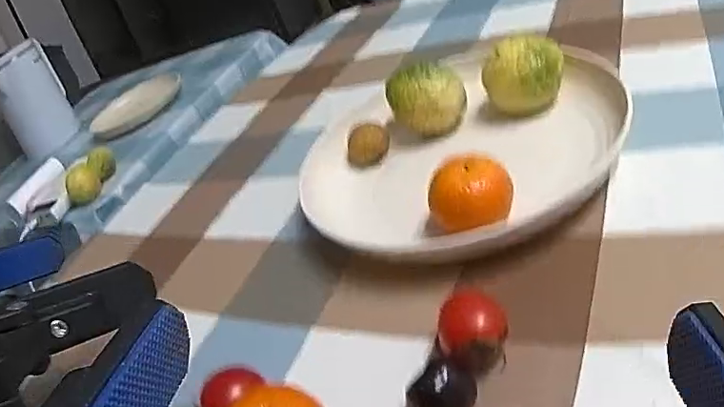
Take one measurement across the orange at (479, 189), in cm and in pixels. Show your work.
Real span: about 4.1 cm
Opposite edges: (428, 200), (512, 183)
Span in pixels = sqrt((512 - 428)^2 + (200 - 183)^2) = 86 px
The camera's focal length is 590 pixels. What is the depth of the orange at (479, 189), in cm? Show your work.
Depth = focal length * real span / span in pixels = 590 * 4.1 / 86 = 28.1 cm
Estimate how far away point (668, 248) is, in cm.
24.2
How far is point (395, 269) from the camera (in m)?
0.292
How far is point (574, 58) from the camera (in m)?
0.364
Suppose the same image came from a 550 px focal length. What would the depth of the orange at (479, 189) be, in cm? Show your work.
Depth = focal length * real span / span in pixels = 550 * 4.1 / 86 = 26.2 cm
